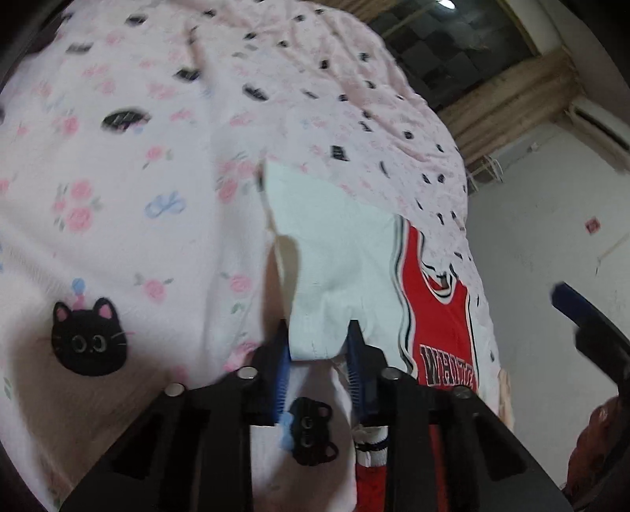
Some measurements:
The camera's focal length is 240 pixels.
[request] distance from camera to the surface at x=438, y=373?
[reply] Approximately 19.6 cm
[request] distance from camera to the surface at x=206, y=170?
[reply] Approximately 11.6 cm
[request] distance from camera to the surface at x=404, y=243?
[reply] Approximately 23.0 cm
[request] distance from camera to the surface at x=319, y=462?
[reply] Approximately 8.0 cm
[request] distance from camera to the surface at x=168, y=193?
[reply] Approximately 9.5 cm
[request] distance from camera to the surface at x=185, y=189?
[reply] Approximately 10.2 cm
